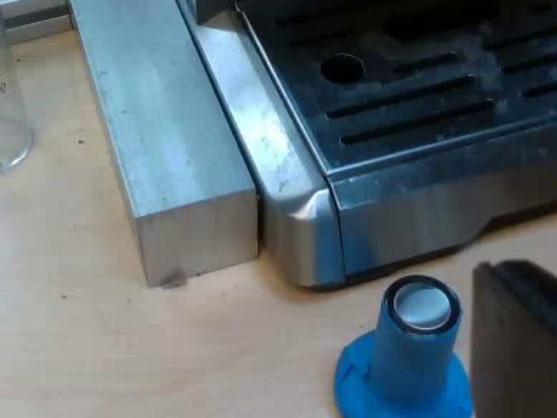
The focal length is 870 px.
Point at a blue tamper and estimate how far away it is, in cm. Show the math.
Pixel: (404, 398)
Edge pixels: (335, 375), (459, 362)
Apparent size = √((459 − 335)² + (375 − 362)²) = 125 px
Actual size ≈ 4.6 cm
Depth = focal length × actual size ÷ apparent size = 870 × 4.6 ÷ 125 = 32.0 cm
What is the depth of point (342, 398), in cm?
32.9
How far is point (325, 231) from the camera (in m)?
0.341
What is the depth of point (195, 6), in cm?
41.6
